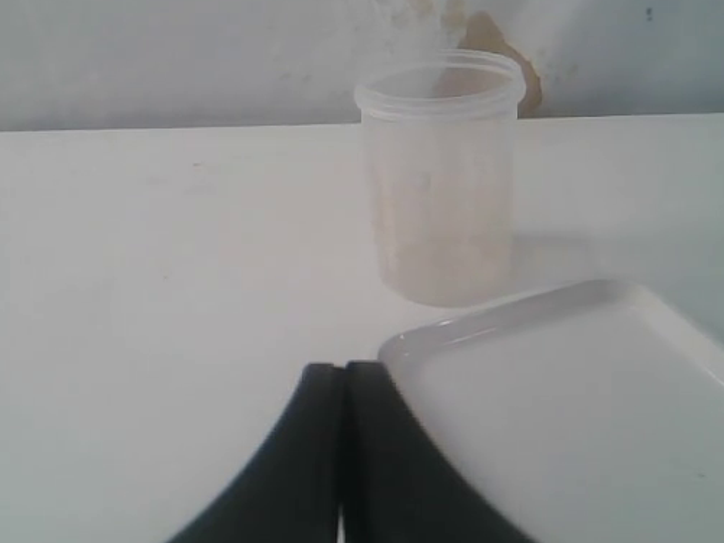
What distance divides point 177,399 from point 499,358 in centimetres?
18.3

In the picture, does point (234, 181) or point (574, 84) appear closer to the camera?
point (234, 181)

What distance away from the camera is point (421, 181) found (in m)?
0.403

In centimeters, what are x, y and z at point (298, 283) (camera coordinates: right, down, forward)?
(-4.4, 0.8, 49.1)

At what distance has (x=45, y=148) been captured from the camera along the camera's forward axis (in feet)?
2.374

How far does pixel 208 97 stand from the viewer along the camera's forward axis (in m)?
0.735

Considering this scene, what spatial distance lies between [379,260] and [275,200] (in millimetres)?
153

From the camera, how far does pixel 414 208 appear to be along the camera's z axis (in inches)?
16.41

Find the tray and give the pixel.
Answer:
(594, 403)

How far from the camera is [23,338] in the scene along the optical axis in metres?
0.457

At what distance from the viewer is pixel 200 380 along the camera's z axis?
41.5 cm

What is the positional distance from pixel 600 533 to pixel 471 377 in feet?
0.346

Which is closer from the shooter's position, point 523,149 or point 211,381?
point 211,381

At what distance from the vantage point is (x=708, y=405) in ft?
1.237

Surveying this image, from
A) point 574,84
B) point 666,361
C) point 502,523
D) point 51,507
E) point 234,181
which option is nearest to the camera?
point 502,523

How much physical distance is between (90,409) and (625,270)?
1.127ft

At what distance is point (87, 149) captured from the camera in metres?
0.716

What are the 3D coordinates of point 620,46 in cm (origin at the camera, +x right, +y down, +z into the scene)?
(24.6, -21.4, 67.8)
